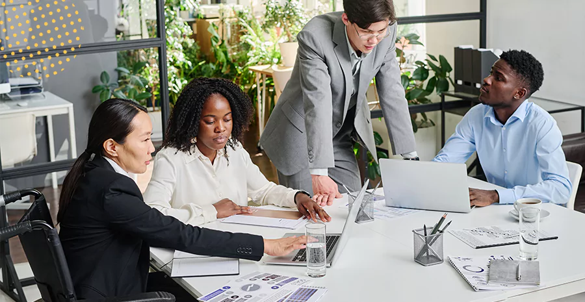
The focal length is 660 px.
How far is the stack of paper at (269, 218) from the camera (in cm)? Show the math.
Opposite edges: (221, 219), (303, 225)
True size ≈ 27.8 cm
Size in pixels = sqrt((303 - 221)^2 + (225 - 219)^2) = 82 px
Distance from the camera = focal length * true size / size in pixels = 660 * 27.8 / 82 = 223.8 cm
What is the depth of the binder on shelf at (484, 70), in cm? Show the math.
Opposite edges: (497, 52), (474, 94)
True size ≈ 30.9 cm
Size in pixels = sqrt((497 - 474)^2 + (94 - 52)^2) = 48 px
Distance from the camera = focal length * true size / size in pixels = 660 * 30.9 / 48 = 424.9 cm
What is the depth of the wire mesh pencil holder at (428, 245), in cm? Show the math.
Opposite edges: (426, 226), (426, 266)
True size ≈ 11.0 cm
Size in pixels = 266 - 226 = 40 px
Distance from the camera = focal length * true size / size in pixels = 660 * 11.0 / 40 = 181.5 cm
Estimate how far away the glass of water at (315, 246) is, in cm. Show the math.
Opposite edges: (315, 222), (316, 277)
True size ≈ 14.6 cm
Size in pixels = sqrt((316 - 315)^2 + (277 - 222)^2) = 55 px
Distance from the camera = focal length * true size / size in pixels = 660 * 14.6 / 55 = 175.2 cm
